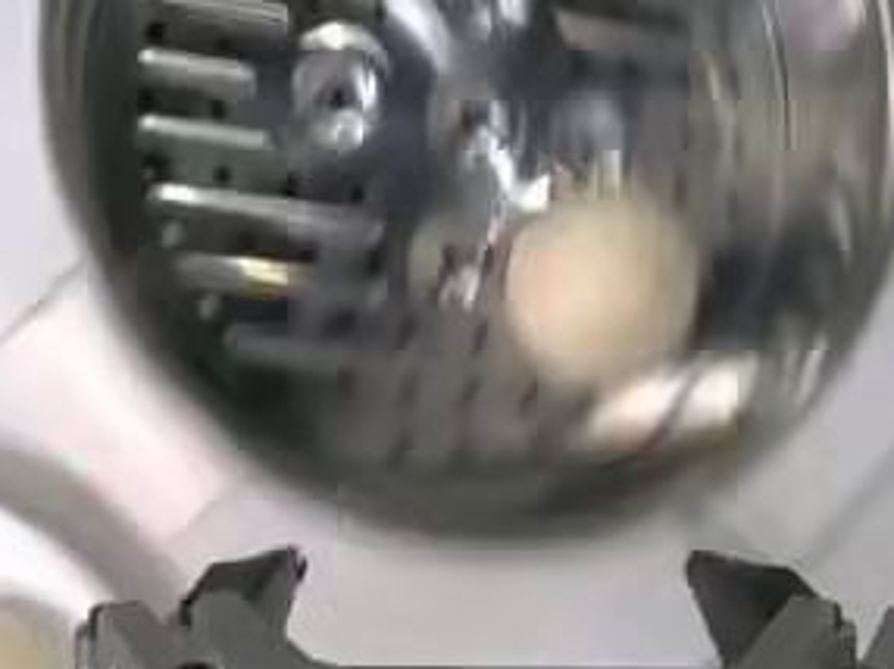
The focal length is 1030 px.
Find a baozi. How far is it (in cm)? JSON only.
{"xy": [601, 282], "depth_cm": 40.5}
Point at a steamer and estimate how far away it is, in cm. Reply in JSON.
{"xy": [254, 126], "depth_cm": 38.4}
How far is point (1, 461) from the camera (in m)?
0.489
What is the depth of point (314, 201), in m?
0.393
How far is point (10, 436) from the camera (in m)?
0.490
